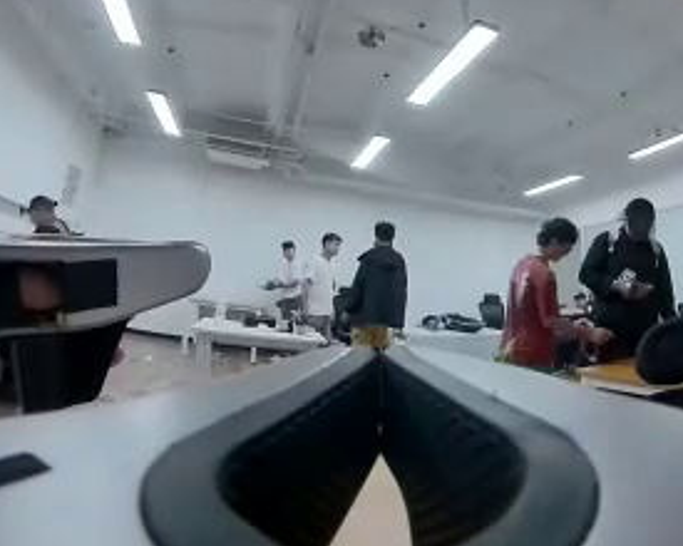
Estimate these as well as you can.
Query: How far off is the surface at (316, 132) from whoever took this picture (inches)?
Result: I'd say 212 in.
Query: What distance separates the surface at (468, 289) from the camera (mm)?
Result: About 6143 mm from the camera.
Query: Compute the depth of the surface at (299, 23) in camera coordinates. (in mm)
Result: I'd say 2971 mm.
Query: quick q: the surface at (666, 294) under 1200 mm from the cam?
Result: nope
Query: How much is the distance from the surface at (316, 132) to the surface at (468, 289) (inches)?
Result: approx 140 in
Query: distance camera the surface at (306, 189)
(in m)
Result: That's 5.74 m.
